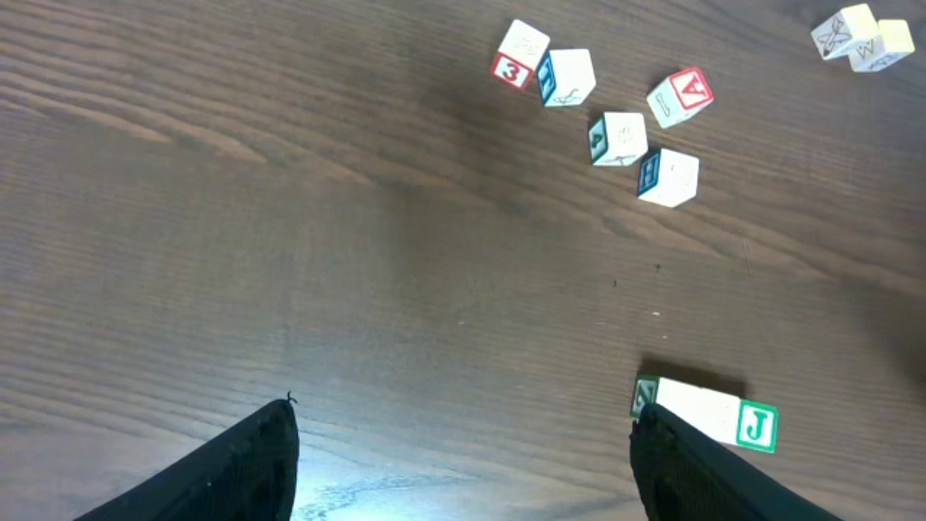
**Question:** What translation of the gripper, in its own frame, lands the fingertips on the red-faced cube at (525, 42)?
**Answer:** 0.042m right, 0.066m up, 0.286m forward

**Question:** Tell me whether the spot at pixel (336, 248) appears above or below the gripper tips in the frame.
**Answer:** Above

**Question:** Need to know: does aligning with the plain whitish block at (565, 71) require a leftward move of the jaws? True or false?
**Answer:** False

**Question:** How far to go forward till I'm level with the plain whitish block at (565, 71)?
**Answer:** 0.280m

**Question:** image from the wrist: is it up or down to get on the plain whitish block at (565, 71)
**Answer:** Up

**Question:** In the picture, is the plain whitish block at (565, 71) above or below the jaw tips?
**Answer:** Above

